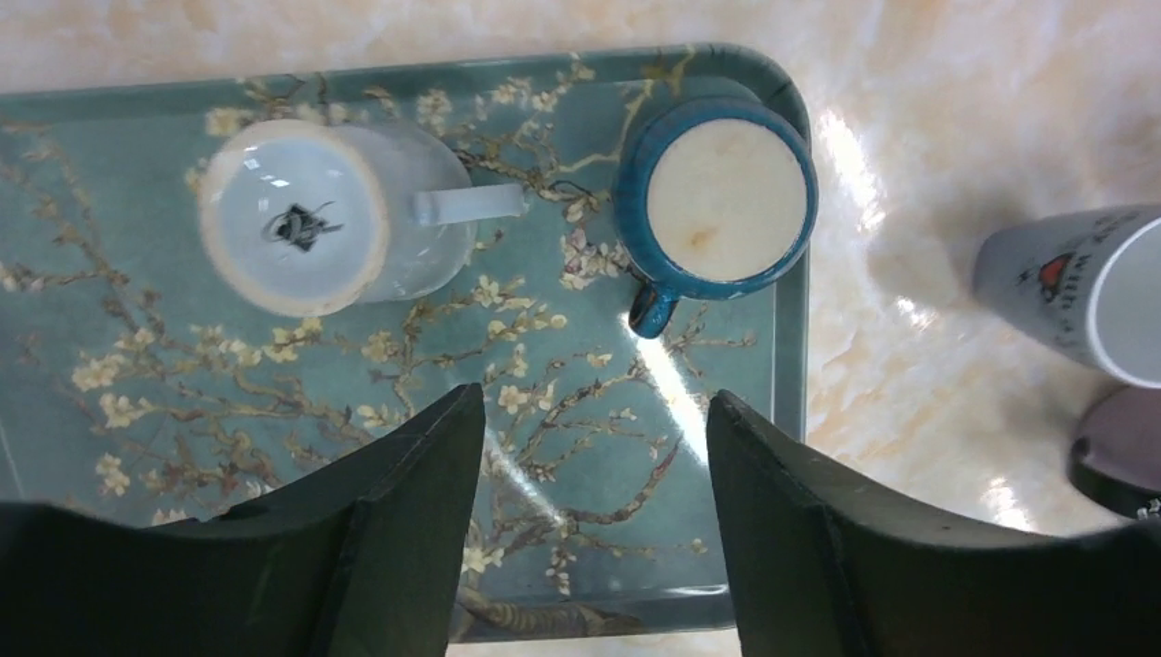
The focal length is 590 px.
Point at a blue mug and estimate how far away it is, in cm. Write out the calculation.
Location: (671, 284)
Opposite edges: (616, 226), (816, 198)
Apparent span = √((816 - 616)² + (226 - 198)²) = 202 px
Physical span ≈ 8.0 cm
Depth = focal length × physical span / apparent span = 590 × 8.0 / 202 = 23.4 cm
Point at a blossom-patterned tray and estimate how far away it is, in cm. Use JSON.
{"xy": [182, 397], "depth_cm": 31.5}
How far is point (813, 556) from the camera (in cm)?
7.6
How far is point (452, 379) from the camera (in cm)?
31.1
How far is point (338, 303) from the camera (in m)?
0.204
